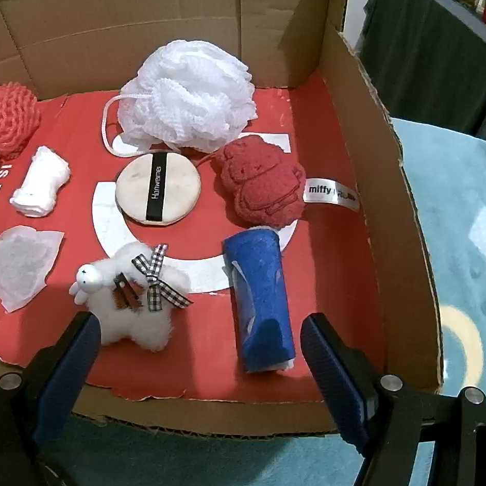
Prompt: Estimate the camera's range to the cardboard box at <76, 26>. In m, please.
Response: 0.216 meters

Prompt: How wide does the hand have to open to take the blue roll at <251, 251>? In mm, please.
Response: 25 millimeters

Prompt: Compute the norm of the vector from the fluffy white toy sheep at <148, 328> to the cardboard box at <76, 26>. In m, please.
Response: 0.247 meters

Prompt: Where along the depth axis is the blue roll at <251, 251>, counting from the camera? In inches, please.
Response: 6.4 inches

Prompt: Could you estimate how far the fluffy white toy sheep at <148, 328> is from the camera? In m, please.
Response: 0.150 meters

